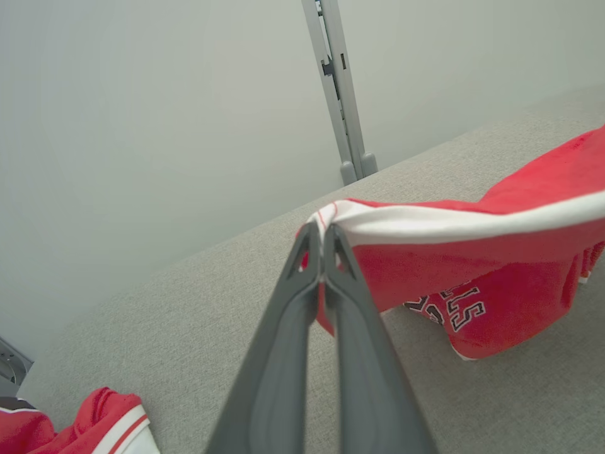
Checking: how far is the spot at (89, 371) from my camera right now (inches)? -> From where the picture was taken, the spot at (89, 371) is about 12.8 inches away.
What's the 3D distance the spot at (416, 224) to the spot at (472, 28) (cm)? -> The spot at (472, 28) lies at a distance from the spot at (416, 224) of about 94.8 centimeters.
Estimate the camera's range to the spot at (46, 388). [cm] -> The spot at (46, 388) is at a depth of 33.2 centimeters.
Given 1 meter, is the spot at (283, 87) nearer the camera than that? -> Yes
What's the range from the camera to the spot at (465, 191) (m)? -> The distance between the lens and the spot at (465, 191) is 0.368 meters.
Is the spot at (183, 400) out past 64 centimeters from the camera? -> No
